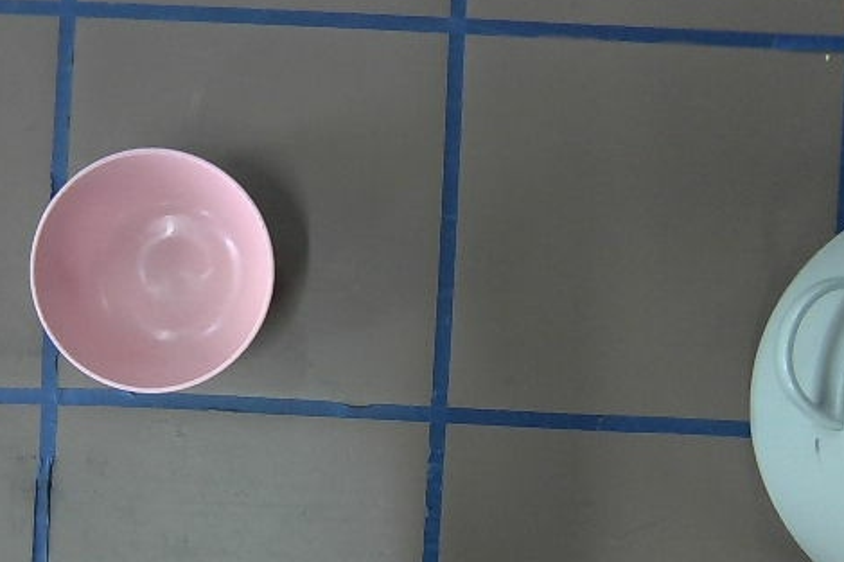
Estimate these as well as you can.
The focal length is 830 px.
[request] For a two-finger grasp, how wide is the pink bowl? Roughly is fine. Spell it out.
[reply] Thirteen centimetres
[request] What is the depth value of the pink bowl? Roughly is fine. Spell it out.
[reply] Fifty-one centimetres
